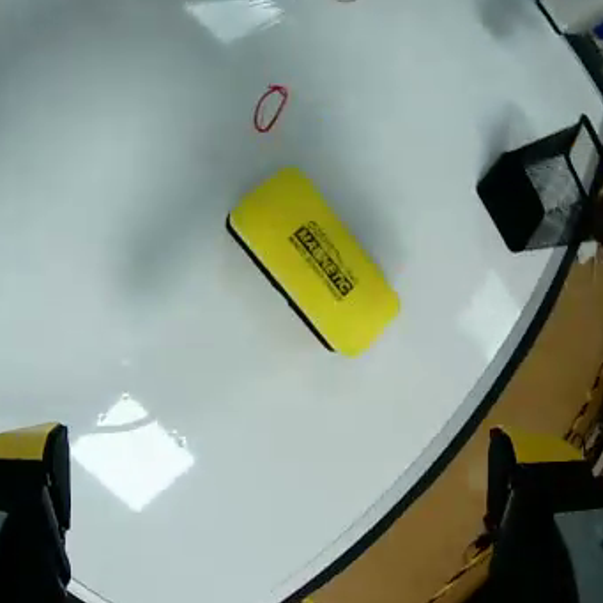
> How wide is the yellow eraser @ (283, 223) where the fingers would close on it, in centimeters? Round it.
around 5 centimeters
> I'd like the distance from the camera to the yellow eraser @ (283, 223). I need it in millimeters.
around 201 millimeters
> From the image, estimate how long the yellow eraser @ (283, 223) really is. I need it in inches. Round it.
around 4 inches
